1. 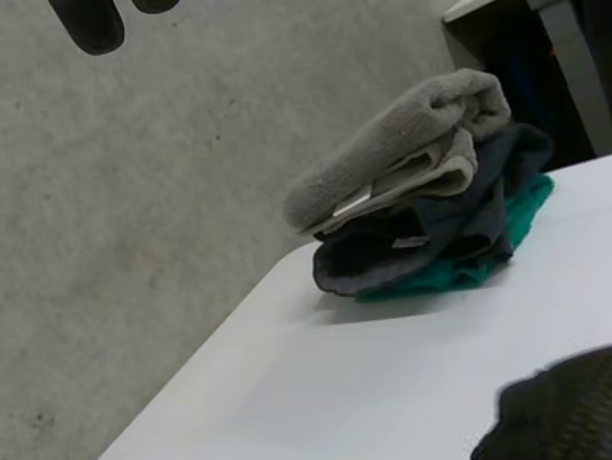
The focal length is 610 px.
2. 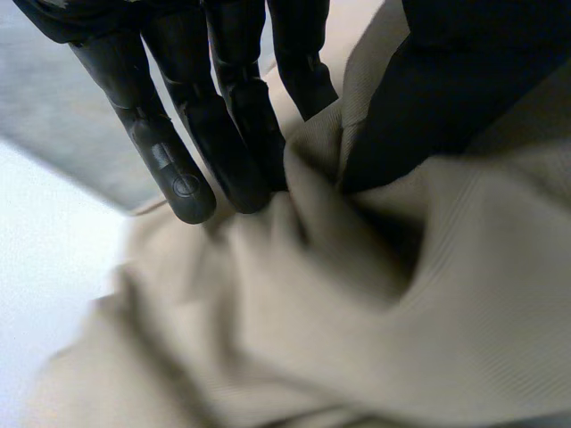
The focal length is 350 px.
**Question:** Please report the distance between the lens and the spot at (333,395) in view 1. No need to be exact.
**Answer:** 53cm

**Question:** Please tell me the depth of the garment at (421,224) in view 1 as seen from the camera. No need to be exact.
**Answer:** 53cm

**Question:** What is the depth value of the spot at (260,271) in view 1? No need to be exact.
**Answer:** 93cm

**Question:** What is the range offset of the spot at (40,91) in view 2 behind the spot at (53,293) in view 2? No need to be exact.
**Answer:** 11cm

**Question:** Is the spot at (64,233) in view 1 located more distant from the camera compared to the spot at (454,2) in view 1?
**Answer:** no

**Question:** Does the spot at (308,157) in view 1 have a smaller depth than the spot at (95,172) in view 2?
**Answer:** no

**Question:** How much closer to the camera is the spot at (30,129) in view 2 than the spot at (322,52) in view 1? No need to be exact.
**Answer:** 71cm

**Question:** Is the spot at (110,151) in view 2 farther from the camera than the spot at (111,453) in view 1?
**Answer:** no

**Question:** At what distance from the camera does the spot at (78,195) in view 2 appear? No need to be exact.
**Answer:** 46cm

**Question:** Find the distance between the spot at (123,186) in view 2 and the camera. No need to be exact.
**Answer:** 51cm

